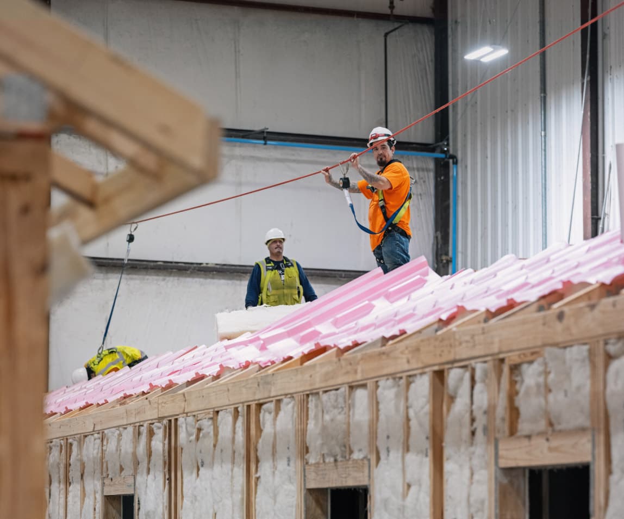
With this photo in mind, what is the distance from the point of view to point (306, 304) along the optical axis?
11656mm

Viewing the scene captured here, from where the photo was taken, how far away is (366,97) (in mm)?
20719

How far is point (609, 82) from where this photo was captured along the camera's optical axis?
16.0m

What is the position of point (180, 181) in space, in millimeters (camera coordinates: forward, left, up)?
(3455, 438, 258)

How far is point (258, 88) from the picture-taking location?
20109mm

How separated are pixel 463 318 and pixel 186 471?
13.6ft

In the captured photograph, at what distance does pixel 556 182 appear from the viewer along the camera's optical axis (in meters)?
17.2

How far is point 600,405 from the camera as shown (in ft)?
16.7

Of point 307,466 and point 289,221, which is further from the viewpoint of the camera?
point 289,221

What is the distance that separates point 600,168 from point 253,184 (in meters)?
6.65

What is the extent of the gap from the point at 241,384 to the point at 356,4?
1354cm

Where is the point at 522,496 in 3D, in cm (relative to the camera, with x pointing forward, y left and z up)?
(585, -119, -134)

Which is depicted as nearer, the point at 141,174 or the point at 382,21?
the point at 141,174

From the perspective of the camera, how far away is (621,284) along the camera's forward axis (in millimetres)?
5570

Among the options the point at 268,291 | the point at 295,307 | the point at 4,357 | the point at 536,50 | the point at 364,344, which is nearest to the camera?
the point at 4,357

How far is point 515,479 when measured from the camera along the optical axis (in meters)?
5.80

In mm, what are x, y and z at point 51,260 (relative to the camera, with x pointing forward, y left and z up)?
(3494, 879, -5)

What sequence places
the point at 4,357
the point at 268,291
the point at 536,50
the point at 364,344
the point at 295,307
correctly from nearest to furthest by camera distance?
the point at 4,357, the point at 364,344, the point at 295,307, the point at 268,291, the point at 536,50

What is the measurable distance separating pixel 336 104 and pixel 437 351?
1462cm

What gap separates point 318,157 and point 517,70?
423 cm

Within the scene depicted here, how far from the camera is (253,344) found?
10.6 m

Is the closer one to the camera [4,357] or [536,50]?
[4,357]

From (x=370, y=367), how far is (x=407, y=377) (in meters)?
0.41
